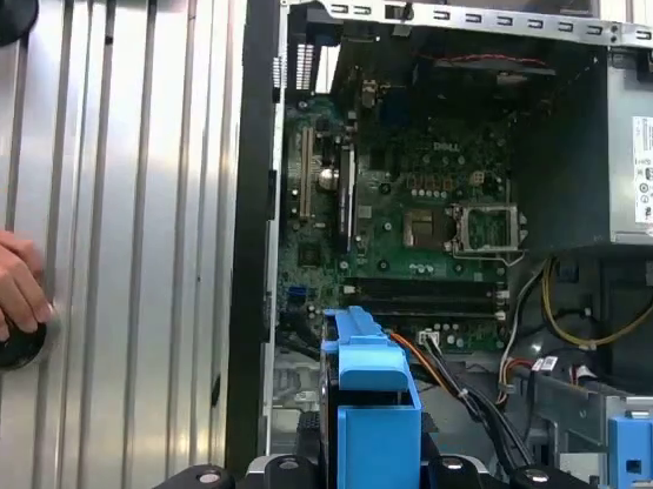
[request] Please determine how far apart the disk at x=370, y=427 and the surface at x=385, y=40 are.
[reply] About 297 millimeters.
[request] Please determine how far apart the case at x=253, y=202 and the surface at x=322, y=81 are.
[reply] About 243 millimeters.
[request] Please determine how far apart the surface at x=218, y=159 and the surface at x=182, y=323 are.
[reply] About 165 millimeters.
[request] Please determine how far apart the surface at x=580, y=482 and the surface at x=218, y=350 are.
[reply] About 386 millimeters.
